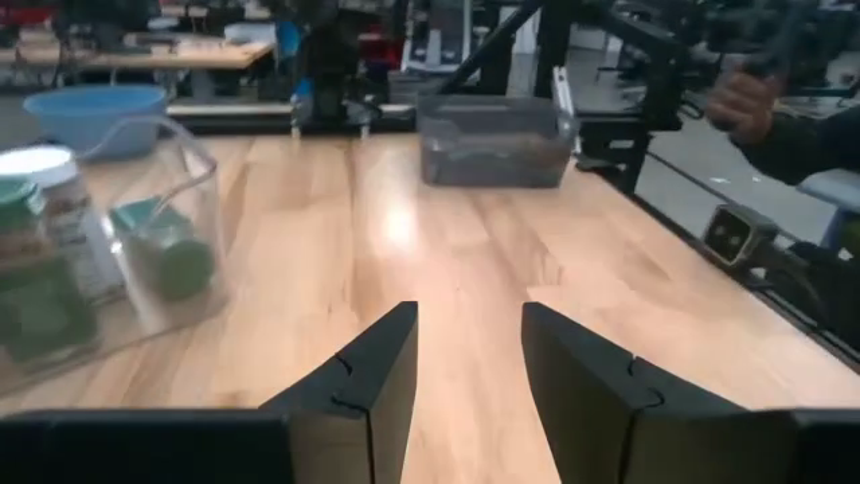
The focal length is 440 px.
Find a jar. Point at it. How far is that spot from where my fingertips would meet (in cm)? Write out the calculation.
Where the fingertips would meet: pixel (473, 321), depth ~ 11.0 cm
Jar: pixel (43, 163), depth ~ 26.5 cm
Ahead = object depth - fingertip depth = 26.5 - 11.0 = 15.5 cm
Right of the fingertips ~ -25.0 cm
Down from the fingertips ~ -7.0 cm
Straight-line distance = sqrt(ahead**2 + right**2 + down**2) = sqrt(15.5**2 + (-25.0)**2 + (-7.0)**2) = 30.2 cm
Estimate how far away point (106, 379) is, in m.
0.264
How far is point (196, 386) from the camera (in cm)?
26.3
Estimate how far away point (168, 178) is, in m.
0.524
